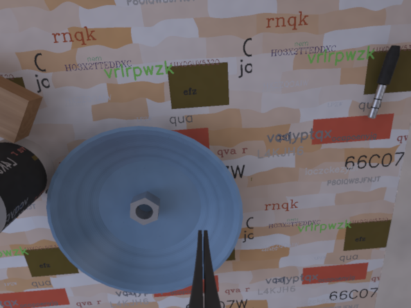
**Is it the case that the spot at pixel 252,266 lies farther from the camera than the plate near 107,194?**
Yes

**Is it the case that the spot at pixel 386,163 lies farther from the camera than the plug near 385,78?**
Yes

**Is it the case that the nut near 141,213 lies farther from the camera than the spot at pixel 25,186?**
Yes

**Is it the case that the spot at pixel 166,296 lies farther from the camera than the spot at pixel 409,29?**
Yes

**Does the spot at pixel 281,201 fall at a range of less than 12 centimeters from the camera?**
No

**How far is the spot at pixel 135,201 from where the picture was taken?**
24.9 centimeters

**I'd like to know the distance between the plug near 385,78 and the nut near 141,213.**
24.6 centimeters

